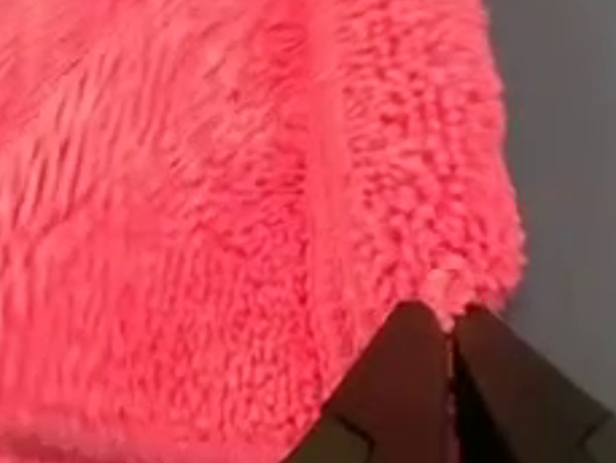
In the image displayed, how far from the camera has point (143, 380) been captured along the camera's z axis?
12.3cm

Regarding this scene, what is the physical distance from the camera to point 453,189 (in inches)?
4.41

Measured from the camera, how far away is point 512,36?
138 millimetres

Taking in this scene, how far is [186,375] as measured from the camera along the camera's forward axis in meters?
0.122

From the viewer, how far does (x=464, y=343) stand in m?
0.092

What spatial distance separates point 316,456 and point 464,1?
0.078 metres

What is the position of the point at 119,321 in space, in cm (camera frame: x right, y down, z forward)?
(-2.7, 1.3, 12.7)

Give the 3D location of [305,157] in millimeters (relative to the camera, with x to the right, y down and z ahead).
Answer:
(0, -11, 131)

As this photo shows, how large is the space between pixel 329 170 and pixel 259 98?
2.0 centimetres

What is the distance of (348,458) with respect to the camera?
0.218 ft

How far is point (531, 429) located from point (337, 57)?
2.72 inches

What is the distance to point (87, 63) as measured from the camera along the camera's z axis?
147mm

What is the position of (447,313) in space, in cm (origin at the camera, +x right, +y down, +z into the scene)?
(1.7, 1.0, 10.4)

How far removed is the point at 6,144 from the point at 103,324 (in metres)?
0.042

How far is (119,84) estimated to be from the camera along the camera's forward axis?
0.465ft

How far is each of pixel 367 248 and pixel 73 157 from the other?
0.053m

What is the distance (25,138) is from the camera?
5.71 inches

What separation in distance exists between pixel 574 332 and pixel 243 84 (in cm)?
6.2
